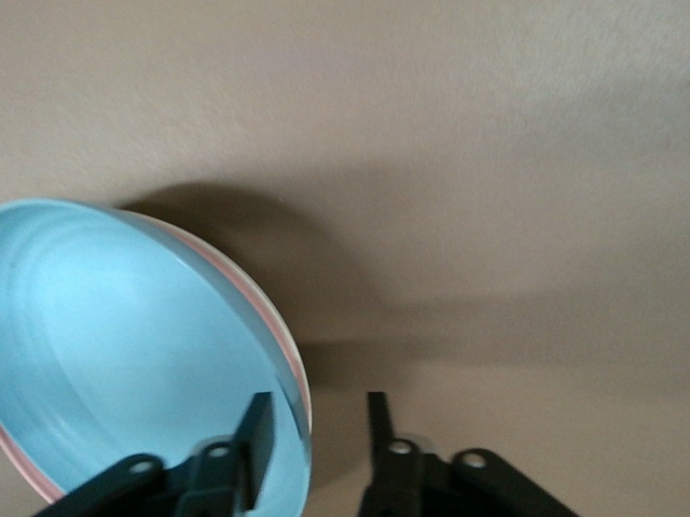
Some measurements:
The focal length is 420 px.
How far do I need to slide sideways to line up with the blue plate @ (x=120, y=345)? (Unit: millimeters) Just about 102 mm left.
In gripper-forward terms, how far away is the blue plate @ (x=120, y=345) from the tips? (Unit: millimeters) Still 45 mm.
